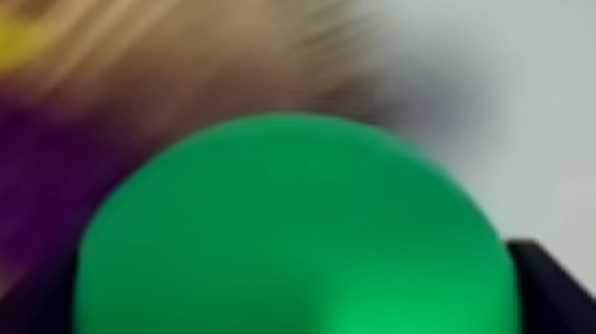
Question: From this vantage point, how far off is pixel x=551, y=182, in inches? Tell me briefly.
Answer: The depth of pixel x=551, y=182 is 12.9 inches.

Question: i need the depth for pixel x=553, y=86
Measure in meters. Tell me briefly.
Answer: Pixel x=553, y=86 lies at roughly 0.333 meters from the camera.

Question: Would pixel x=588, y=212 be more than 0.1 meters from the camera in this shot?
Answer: yes

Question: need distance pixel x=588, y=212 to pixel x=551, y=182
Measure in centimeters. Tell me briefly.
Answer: Measured in 3D, the distance from pixel x=588, y=212 to pixel x=551, y=182 is 2.1 centimeters.

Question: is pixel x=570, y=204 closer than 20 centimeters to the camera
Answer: no

